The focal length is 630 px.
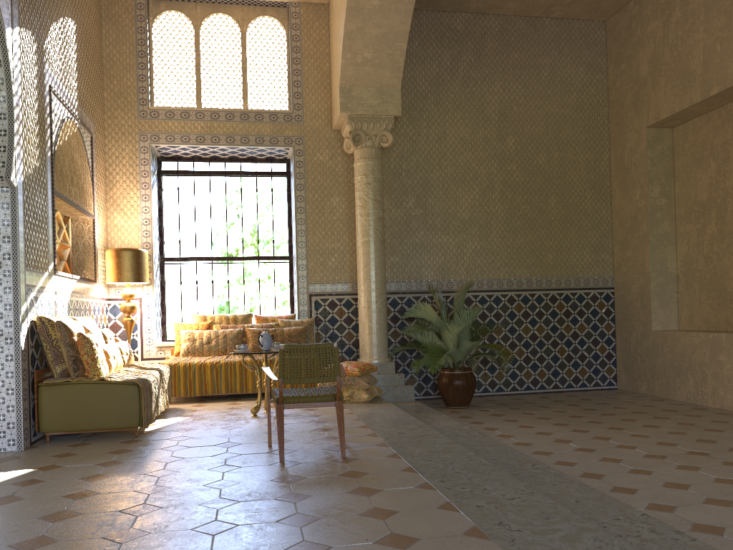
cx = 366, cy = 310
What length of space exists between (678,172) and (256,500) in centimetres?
1159

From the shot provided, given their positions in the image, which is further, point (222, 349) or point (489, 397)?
point (489, 397)

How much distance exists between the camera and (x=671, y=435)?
359 inches

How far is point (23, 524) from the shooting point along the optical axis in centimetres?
472

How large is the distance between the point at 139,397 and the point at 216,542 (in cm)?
427

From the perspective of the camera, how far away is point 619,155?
14.0 meters

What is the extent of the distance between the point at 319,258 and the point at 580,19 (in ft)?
26.4

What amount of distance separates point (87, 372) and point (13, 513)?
3.23 m

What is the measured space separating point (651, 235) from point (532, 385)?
13.0ft

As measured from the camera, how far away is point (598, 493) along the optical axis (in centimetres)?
573

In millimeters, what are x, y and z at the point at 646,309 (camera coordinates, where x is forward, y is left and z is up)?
(13224, -5832, 29)

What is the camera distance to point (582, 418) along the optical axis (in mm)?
10696

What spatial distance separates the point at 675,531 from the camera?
471 cm

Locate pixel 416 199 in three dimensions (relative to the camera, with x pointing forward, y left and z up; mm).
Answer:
(13525, -1077, 2367)

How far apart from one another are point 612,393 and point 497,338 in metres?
2.74

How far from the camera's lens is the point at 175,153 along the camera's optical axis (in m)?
13.3

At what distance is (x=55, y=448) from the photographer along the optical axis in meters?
7.55

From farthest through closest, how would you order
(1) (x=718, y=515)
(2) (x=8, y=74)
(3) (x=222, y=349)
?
(3) (x=222, y=349)
(2) (x=8, y=74)
(1) (x=718, y=515)

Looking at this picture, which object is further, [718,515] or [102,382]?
[102,382]

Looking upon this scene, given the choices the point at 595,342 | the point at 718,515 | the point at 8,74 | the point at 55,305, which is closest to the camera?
the point at 718,515

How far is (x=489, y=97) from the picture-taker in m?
13.9

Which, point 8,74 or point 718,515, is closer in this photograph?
point 718,515

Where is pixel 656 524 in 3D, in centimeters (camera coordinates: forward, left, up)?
(488, -223, -165)
